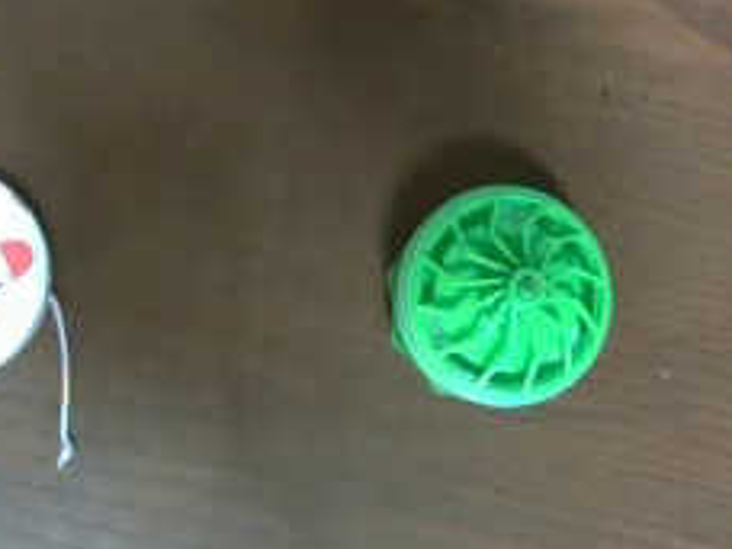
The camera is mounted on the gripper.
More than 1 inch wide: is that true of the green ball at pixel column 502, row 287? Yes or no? Yes
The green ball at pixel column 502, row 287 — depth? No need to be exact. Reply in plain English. It's roughly 9 inches from the lens.
